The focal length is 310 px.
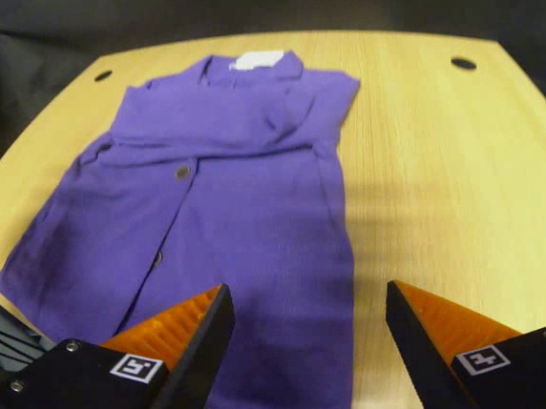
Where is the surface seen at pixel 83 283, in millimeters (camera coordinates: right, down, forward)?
(-198, 101, 268)

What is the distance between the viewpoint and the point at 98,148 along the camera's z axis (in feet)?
1.286

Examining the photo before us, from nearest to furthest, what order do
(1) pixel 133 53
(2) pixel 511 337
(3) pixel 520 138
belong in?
(2) pixel 511 337 < (3) pixel 520 138 < (1) pixel 133 53

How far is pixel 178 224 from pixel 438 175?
11.33 inches

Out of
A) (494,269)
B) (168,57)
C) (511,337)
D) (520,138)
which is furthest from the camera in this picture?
(168,57)

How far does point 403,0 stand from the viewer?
1.458ft

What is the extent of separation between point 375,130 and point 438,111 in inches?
4.48

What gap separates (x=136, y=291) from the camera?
0.257 m

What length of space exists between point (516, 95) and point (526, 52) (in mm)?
275

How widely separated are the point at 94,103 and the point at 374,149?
22.18 inches

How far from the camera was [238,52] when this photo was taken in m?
0.572

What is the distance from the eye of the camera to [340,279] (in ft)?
0.832

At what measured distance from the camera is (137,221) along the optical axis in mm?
309

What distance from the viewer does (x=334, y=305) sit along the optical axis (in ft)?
0.792

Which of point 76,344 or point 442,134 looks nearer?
point 76,344

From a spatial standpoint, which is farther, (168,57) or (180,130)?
(168,57)

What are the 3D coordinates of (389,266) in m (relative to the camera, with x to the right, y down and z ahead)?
(0.103, 0.066, 0.258)

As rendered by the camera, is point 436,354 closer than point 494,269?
Yes

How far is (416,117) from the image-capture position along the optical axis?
0.375 meters

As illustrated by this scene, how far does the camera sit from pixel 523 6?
0.338 metres

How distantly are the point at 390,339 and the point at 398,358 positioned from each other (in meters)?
0.021

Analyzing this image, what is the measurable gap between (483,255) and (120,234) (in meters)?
0.368

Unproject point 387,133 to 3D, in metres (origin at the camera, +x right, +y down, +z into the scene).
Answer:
(0.145, -0.100, 0.363)
